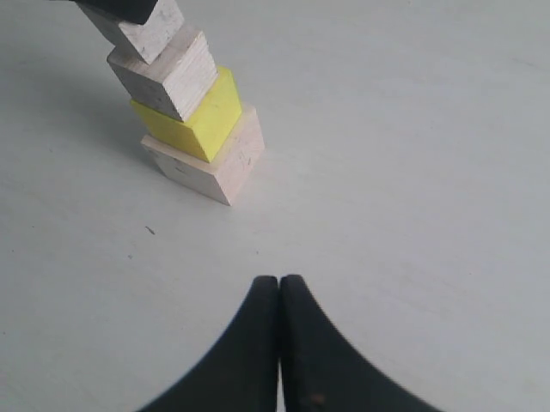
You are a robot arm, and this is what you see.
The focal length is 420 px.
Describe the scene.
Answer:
A stack of blocks stands on a pale surface, with something black at its top near the edge of the photo. Most of the visible blocks look like light wood, and one is yellow. Dark gripper fingers reach in from the bottom edge.
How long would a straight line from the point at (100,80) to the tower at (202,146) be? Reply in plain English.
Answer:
As the crow flies, the point at (100,80) to the tower at (202,146) is 25.9 cm.
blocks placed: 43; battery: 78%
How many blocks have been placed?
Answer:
43 blocks
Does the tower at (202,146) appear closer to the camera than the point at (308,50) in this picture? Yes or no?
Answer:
Yes
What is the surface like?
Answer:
It is a plain, pale grey surface with a few small dark marks.
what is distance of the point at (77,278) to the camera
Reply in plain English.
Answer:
From where the picture was taken, the point at (77,278) is about 42.9 cm away.
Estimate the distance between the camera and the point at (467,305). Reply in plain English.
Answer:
Looking through the camera, the point at (467,305) is about 37.8 cm away.
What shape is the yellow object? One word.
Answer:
Rectangular
